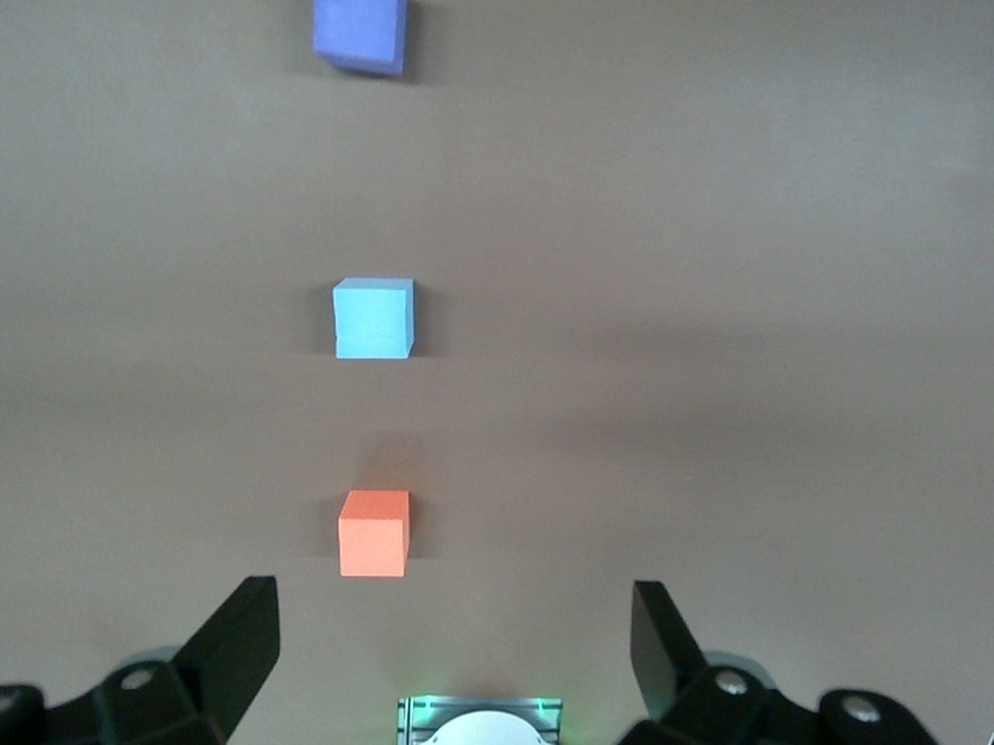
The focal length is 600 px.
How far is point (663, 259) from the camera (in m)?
0.564
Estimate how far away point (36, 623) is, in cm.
64.0
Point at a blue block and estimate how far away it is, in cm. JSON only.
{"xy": [375, 309], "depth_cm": 50.0}
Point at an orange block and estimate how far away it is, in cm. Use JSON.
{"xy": [375, 520], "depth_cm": 56.6}
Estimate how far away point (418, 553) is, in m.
0.641
